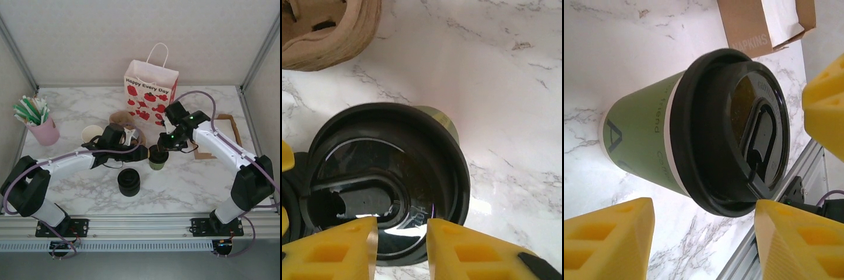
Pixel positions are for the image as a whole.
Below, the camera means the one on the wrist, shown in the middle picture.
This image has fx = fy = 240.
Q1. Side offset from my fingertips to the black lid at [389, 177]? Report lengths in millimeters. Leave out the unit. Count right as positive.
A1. -6

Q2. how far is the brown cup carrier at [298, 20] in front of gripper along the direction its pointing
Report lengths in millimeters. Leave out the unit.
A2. 146

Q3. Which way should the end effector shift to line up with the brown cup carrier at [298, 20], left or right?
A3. left

